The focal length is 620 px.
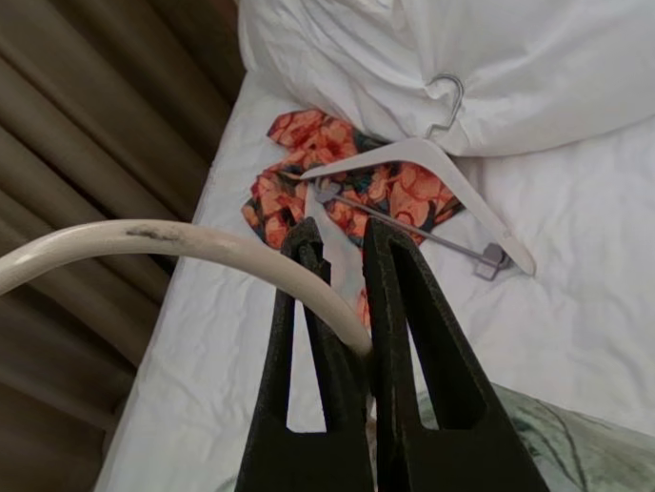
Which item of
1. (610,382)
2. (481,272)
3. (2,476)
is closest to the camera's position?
(610,382)

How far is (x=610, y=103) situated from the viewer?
2.775ft

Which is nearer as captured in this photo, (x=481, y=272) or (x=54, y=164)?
(x=481, y=272)

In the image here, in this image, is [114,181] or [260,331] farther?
[114,181]

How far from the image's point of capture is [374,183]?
1.010 m

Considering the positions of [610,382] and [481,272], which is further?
[481,272]

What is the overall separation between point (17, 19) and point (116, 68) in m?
0.338

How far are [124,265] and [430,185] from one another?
3.659ft

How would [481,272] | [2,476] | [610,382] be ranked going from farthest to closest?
[2,476] > [481,272] > [610,382]

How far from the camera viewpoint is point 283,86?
47.94 inches

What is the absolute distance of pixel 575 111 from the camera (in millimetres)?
857

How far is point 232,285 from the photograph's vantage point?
3.558ft

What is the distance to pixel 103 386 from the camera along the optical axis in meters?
1.875

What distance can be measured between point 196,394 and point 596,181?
68.3 cm

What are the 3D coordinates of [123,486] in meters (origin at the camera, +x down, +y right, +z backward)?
(0.379, -0.323, -0.937)

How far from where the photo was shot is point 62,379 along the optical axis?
1772 mm

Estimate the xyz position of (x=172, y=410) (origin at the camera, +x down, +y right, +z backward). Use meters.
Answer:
(0.269, -0.255, -0.984)

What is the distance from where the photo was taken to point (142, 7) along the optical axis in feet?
6.307

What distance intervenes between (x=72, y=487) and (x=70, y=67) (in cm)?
122.5

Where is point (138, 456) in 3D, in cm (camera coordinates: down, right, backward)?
(33.7, -30.5, -95.9)

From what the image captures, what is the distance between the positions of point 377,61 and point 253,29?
15.10 inches

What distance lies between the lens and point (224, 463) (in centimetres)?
88.1

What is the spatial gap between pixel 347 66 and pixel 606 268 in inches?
20.48
